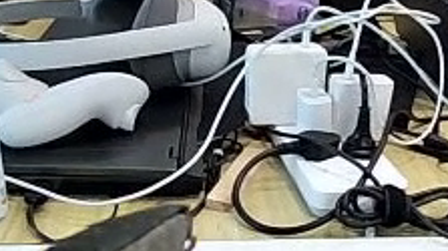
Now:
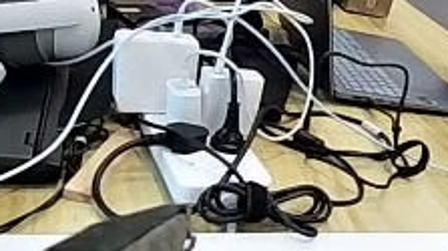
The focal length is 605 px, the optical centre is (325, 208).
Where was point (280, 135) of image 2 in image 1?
[410, 140]
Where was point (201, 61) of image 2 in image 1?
[330, 68]
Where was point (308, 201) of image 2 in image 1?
[447, 204]
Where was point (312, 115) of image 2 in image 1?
[441, 119]
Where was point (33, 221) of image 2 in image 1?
hidden
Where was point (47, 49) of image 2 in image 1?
[183, 69]
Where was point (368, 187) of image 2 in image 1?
out of view
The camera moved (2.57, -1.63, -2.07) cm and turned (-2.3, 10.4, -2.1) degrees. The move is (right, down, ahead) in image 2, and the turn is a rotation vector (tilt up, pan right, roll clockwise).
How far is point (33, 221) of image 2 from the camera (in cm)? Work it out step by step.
Same point in image 1: hidden, so can't triangulate
Depth by eye ≈ 46.5 cm
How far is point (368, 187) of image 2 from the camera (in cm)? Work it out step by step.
Same point in image 1: out of view, so can't triangulate
Depth by eye ≈ 64.5 cm
